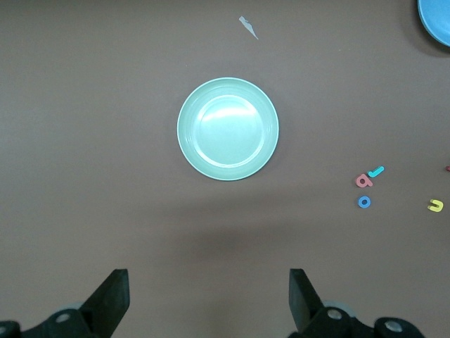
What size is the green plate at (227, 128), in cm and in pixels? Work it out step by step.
Real size ~ 19.7 cm
Opposite edges: (228, 77), (228, 179)
Size in pixels = 179 - 77 = 102 px
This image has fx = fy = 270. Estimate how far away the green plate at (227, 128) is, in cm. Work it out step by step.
Depth = focal length * real size / size in pixels = 270 * 19.7 / 102 = 52.1 cm
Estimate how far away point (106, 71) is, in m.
0.543
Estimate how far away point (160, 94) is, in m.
0.546
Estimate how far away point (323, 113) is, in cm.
54.3
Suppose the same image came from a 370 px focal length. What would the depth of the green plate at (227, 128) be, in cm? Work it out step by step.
Depth = focal length * real size / size in pixels = 370 * 19.7 / 102 = 71.5 cm
